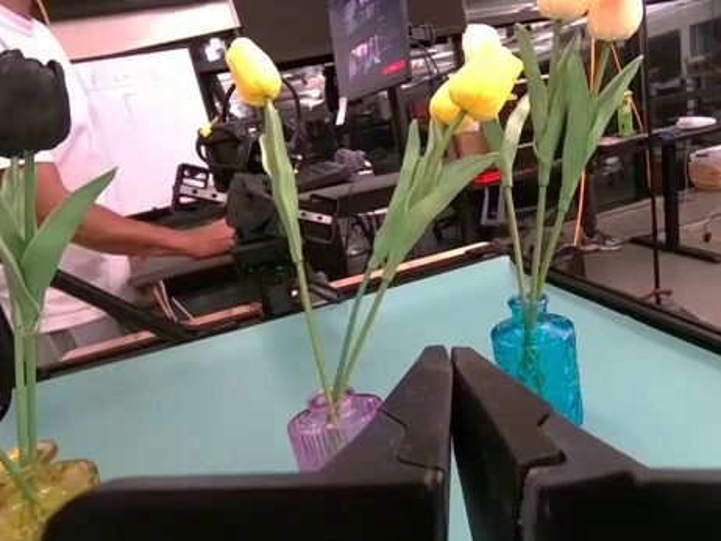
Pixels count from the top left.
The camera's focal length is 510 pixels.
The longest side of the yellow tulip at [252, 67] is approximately 5 cm.
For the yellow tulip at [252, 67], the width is 3 cm.
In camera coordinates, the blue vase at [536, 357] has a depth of 37 cm.
